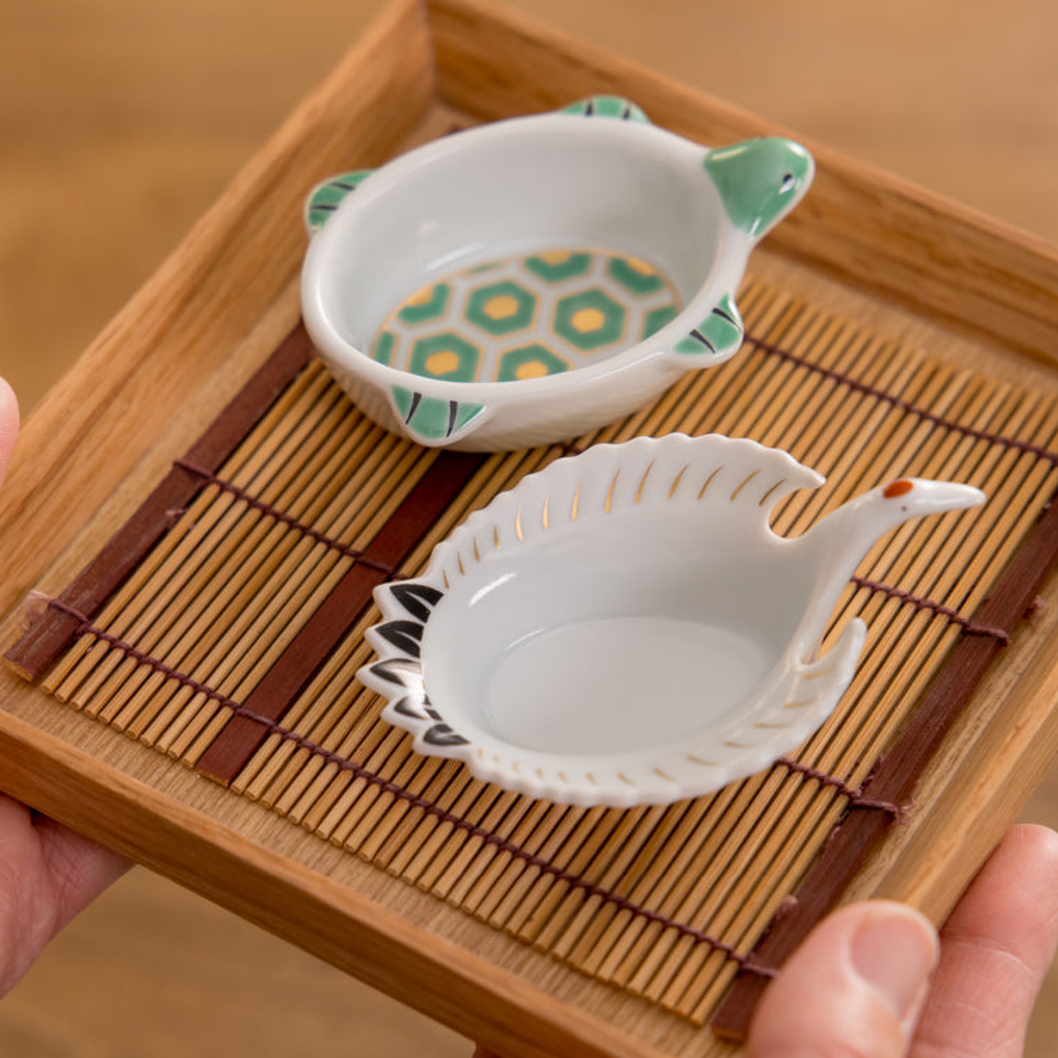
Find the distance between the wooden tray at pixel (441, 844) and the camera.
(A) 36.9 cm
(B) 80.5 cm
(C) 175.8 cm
A
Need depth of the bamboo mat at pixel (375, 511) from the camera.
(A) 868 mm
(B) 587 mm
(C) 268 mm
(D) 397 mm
D
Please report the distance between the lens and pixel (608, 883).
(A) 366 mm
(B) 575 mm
A
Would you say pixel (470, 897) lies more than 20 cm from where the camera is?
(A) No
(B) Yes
B
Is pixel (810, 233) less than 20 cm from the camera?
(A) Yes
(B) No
B
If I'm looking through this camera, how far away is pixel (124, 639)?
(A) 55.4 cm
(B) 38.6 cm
B
